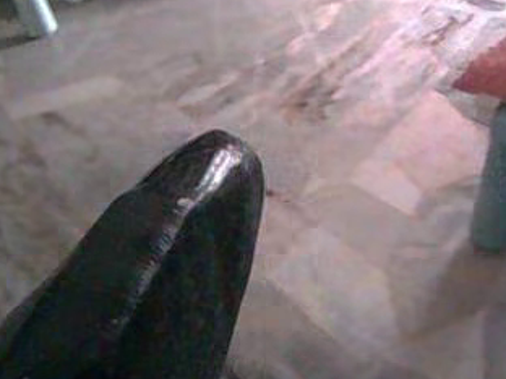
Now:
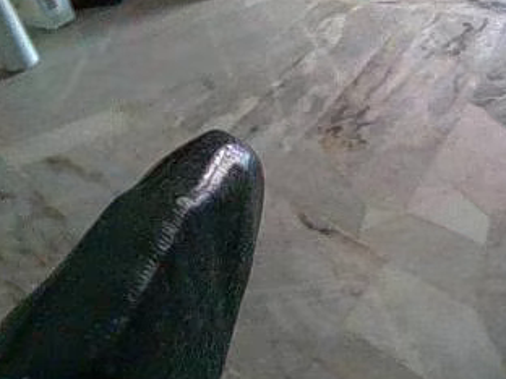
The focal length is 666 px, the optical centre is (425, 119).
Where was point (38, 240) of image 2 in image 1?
[18, 181]
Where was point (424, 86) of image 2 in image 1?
[395, 72]
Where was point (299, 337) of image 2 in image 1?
hidden
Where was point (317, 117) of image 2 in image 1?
[289, 93]
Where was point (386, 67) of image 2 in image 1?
[365, 52]
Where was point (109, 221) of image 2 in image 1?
on the gripper
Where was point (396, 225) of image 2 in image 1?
[333, 193]
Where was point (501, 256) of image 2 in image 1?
[422, 228]
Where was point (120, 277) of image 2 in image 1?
on the gripper
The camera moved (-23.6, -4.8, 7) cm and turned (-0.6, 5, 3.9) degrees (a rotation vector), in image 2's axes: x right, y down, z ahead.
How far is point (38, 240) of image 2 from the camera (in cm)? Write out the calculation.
Match in image 1: (18, 181)
Lens distortion: small
Corrected for the turn = (18, 181) rotated by (0.6, -5, -3.9) degrees = (-61, 209)
Parallax in x = -61 - 38 = -99 px
Pixels from centre = -61 - 425 = -486 px
Depth = (focal length * move right - pixels from centre * move ahead) / parallax = (666 * (-23.6) - (-486) * 7) / (-99) = (-15717.6 - (-3402)) / (-99) = -12315.6 / (-99) = 124.4 cm
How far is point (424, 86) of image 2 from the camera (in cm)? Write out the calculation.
Match in image 1: (395, 72)
Lens distortion: small
Corrected for the turn = (395, 72) rotated by (0.6, -5, -3.9) degrees = (333, 69)
Parallax in x = 333 - 424 = -91 px
Pixels from centre = 333 - 425 = -92 px
Depth = (focal length * move right - pixels from centre * move ahead) / parallax = (666 * (-23.6) - (-92) * 7) / (-91) = (-15717.6 - (-644)) / (-91) = -15073.6 / (-91) = 165.6 cm
